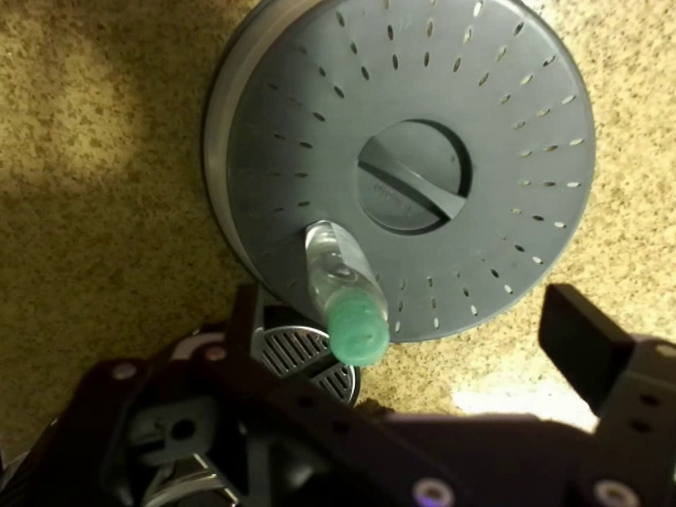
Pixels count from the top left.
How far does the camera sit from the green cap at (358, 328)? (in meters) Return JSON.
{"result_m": 0.19}
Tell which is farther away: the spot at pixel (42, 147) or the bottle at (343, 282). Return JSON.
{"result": "spot at pixel (42, 147)"}
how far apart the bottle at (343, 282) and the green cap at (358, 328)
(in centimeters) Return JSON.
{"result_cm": 3}
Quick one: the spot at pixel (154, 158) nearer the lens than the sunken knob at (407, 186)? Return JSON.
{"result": false}
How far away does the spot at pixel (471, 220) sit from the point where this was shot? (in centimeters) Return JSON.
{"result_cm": 31}
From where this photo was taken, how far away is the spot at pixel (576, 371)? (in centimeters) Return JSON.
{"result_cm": 15}
